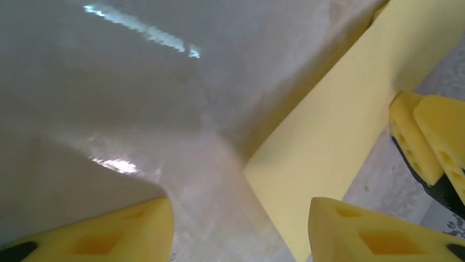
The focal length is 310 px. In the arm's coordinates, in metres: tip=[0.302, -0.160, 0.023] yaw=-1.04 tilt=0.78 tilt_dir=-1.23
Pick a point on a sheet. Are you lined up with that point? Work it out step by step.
Sheet: at (363, 103)
Spot straight below the gripper: (214, 186)
Offset right in the picture ≈ 0.095 m
Offset up in the picture ≈ -0.010 m, ignoring height (the point only appears above the landing spot because of the viewpoint)
Picture right, in the arm's axes = (cos(yaw), sin(yaw)) = (cos(-1.04), sin(-1.04)) = (0.506, -0.862)
Picture up, in the arm's axes = (-sin(yaw), cos(yaw)) = (0.862, 0.506)
Move = offset right * picture right + offset up * picture up = 0.095 * (0.506, -0.862) + (-0.010) * (0.862, 0.506) = (0.039, -0.087) m
New position = tip + move = (0.302, -0.160) + (0.039, -0.087) = (0.341, -0.247) m
Length of the move = sqrt(0.039^2 + (-0.087)^2) = 0.095 m
Lined up (within 0.02 m)? 0.095 >= 0.02, so no
